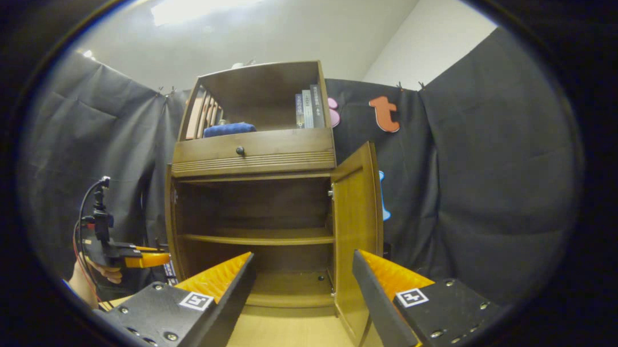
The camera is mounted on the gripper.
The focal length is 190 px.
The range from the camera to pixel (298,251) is 82.7 cm.
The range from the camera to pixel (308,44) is 194.3 cm.
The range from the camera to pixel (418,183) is 94.7 cm.
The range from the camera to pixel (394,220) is 90.7 cm.
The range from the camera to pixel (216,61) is 192.9 cm.
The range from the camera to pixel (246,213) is 82.4 cm.
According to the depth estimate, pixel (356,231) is 33.3 cm from the camera.
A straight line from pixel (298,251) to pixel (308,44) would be 271.8 cm long.
